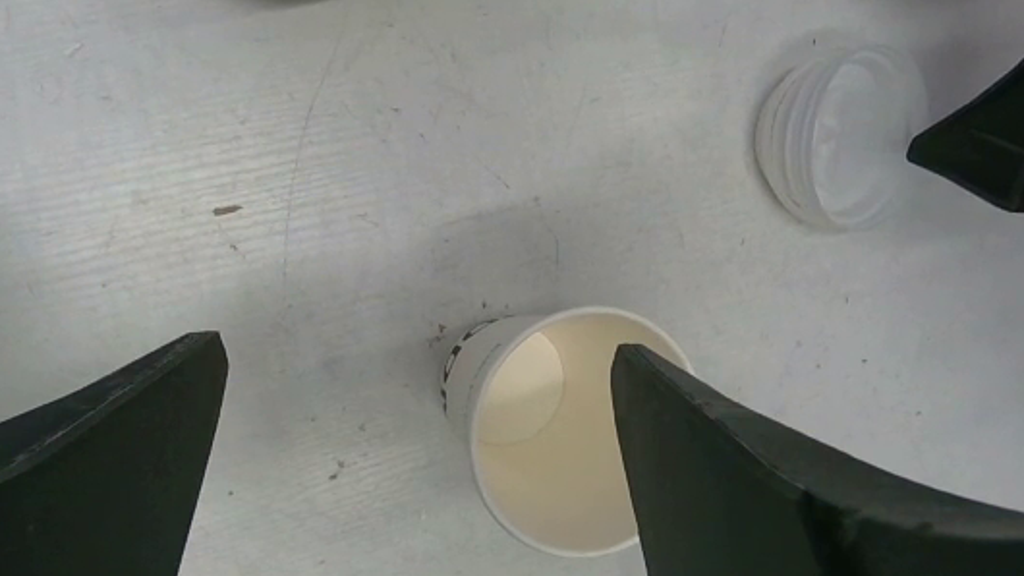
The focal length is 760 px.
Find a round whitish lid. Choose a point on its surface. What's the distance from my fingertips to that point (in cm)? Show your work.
Where the fingertips would meet: at (414, 355), depth ≈ 14.9 cm
Round whitish lid: at (841, 122), depth ≈ 38.9 cm
Ahead = object depth - fingertip depth = 38.9 - 14.9 = 24.0 cm
Right of the fingertips ≈ 21.2 cm
Down from the fingertips ≈ -9.2 cm
Straight-line distance = √(ahead² + right² + down²) = √(24.0² + 21.2² + (-9.2)²) = 33.3 cm
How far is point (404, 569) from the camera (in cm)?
36.4
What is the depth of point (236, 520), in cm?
34.6
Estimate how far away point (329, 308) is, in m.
0.353
